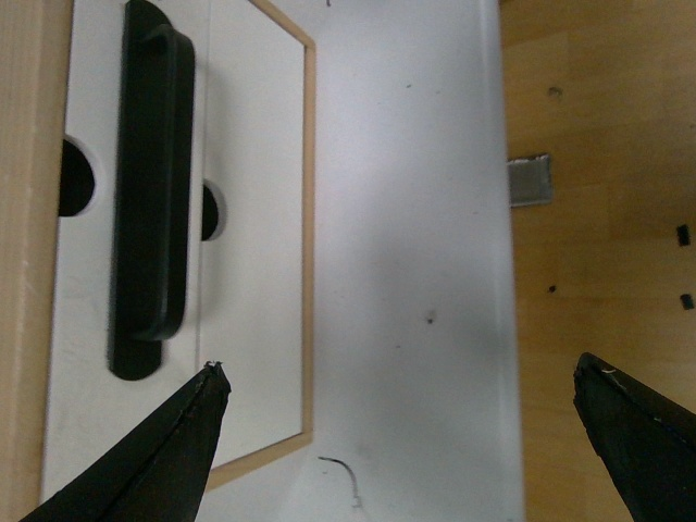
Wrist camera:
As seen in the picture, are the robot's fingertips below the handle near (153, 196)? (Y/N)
Y
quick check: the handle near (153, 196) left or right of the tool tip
left
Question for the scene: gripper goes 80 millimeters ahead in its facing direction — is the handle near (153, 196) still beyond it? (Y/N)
Y
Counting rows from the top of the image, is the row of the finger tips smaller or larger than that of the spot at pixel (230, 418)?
smaller
